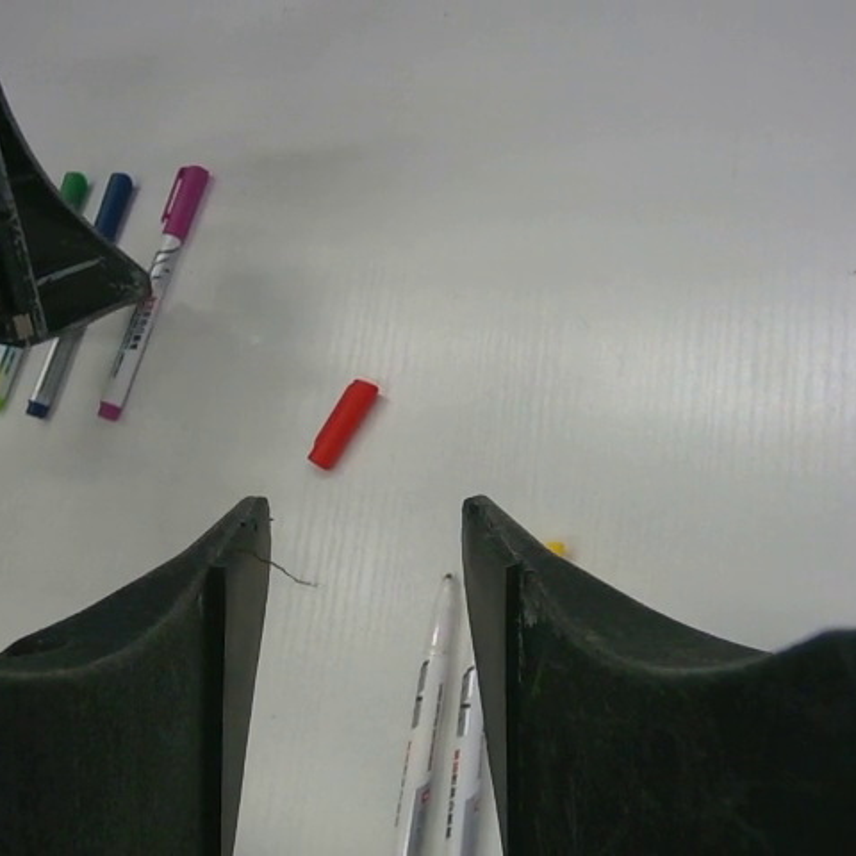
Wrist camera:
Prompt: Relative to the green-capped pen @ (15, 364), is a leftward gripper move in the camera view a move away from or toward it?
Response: toward

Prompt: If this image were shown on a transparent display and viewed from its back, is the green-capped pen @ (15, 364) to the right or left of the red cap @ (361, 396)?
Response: right

